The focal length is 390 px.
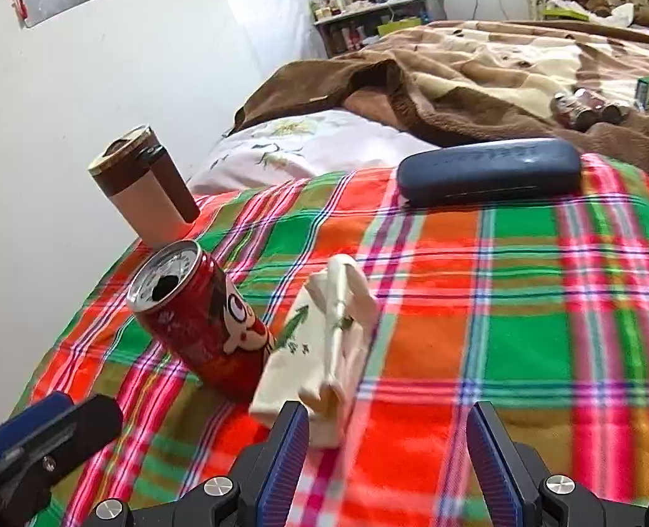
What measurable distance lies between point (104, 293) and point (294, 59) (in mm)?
1939

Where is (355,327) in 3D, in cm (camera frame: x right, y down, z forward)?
(1.5, 3.1, 18.5)

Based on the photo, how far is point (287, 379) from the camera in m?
0.179

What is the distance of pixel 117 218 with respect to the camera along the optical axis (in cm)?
119.2

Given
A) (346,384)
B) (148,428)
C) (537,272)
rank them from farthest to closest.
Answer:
(148,428)
(537,272)
(346,384)

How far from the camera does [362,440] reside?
6.34 inches

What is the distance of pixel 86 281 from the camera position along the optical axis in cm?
109.9

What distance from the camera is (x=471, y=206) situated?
10.56 inches

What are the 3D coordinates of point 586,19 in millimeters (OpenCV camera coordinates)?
(1297, -1396, 1401)

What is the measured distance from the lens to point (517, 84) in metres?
0.643

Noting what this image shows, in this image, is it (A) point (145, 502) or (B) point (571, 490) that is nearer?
(B) point (571, 490)

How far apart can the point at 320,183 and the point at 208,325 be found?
0.778 feet

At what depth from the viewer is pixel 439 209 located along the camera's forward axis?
281 millimetres

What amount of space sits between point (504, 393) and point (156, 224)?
0.391 metres

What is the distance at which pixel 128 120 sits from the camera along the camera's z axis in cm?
119.0

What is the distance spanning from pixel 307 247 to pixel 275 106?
64.8 centimetres
